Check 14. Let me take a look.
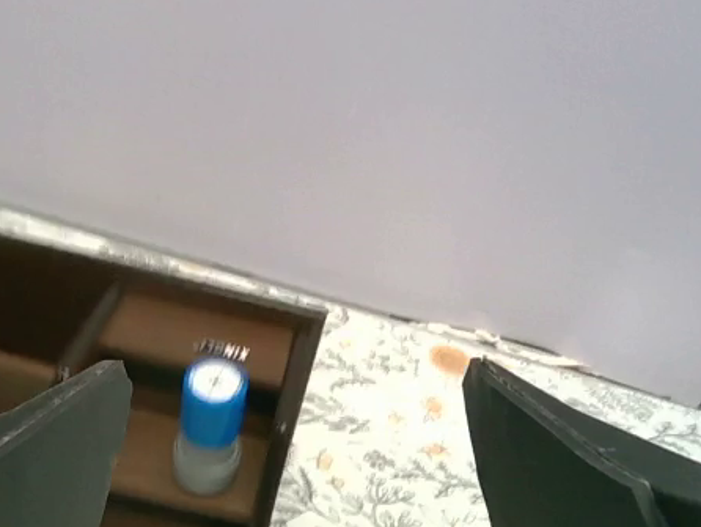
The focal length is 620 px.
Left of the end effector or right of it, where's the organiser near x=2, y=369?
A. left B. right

A.

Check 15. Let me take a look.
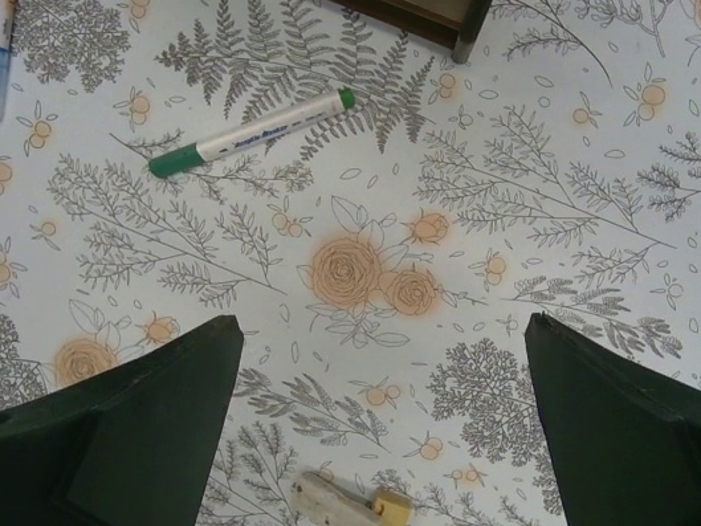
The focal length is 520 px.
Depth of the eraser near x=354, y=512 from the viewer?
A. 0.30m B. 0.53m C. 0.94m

A.

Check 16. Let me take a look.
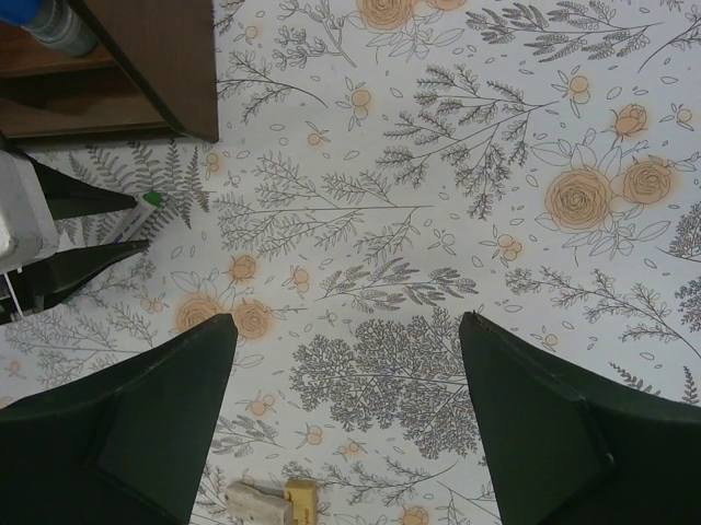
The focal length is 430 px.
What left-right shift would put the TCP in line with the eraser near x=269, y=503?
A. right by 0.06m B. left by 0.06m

B.

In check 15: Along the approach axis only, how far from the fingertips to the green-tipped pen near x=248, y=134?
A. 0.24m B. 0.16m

B.

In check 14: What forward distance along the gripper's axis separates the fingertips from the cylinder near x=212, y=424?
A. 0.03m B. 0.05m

B.

